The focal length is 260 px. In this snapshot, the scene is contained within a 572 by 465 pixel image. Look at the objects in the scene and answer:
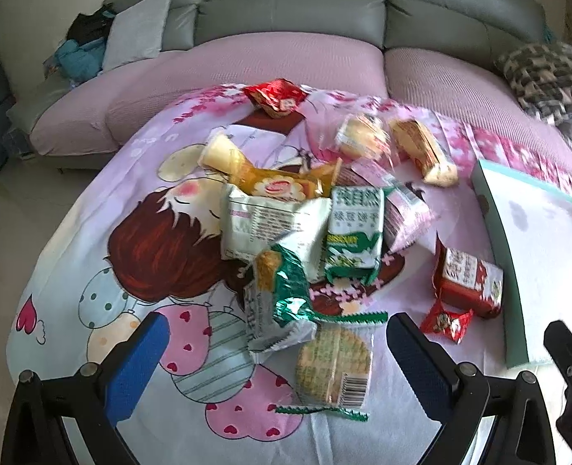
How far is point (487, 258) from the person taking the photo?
0.640 feet

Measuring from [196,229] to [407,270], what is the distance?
19.2 cm

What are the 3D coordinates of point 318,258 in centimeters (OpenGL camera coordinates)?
(2.6, -2.0, -20.4)

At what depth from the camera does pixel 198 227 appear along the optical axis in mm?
233

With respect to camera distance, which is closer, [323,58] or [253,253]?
[253,253]

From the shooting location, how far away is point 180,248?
8.64 inches

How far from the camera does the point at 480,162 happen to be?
0.750 ft

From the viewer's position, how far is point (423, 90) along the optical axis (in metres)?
0.42

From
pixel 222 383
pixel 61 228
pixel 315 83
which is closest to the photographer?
pixel 222 383

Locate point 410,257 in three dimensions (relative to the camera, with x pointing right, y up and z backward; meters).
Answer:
(0.109, -0.021, -0.205)

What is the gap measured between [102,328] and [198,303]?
0.10 meters

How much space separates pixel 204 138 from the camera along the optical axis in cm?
30.3

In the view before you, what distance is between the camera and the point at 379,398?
142mm

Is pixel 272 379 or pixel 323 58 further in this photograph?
pixel 323 58

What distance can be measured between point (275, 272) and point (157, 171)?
0.22 m

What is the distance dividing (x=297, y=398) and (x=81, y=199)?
13.44 inches

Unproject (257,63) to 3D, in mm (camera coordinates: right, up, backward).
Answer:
(-65, 404, -516)

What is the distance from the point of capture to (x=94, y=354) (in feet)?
0.51

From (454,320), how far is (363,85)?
18.59 inches

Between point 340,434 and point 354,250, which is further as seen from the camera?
point 354,250

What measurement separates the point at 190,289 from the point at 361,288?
0.14 metres

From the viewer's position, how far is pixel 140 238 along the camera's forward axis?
22.3cm

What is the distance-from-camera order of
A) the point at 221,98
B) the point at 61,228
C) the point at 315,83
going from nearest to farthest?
the point at 61,228 < the point at 221,98 < the point at 315,83
